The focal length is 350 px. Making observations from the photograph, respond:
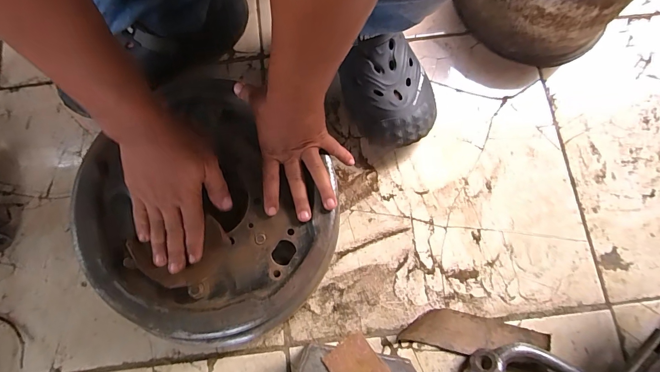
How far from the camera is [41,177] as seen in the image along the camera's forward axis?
477 millimetres

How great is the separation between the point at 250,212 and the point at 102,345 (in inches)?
9.67

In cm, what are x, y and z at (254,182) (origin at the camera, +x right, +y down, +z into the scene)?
(-9.3, -0.5, 43.1)

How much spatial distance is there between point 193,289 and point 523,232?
0.41 m

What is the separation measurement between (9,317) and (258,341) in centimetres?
31.5

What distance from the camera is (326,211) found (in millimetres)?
412

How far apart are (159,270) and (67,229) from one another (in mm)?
181

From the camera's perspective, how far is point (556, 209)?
0.46 m

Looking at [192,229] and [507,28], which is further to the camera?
[507,28]

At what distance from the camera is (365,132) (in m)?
0.48

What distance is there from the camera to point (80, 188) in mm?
397

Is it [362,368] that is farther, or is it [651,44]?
[651,44]

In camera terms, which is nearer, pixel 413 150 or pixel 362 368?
pixel 362 368

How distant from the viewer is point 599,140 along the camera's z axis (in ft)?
1.55

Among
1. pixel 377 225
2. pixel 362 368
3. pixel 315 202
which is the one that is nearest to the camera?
pixel 362 368

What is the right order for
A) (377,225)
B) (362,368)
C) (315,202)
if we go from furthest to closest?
(377,225) > (315,202) > (362,368)

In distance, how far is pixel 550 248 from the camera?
0.44 metres

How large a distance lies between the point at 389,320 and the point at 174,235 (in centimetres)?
27.4

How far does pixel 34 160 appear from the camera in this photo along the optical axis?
48.3 centimetres

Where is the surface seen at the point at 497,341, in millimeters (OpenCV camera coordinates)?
(196, 183, 410)

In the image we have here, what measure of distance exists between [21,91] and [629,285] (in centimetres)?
85.6

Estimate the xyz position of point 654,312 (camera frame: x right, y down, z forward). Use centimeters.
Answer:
(37.6, 14.6, 40.8)

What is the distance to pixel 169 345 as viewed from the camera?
1.383 feet
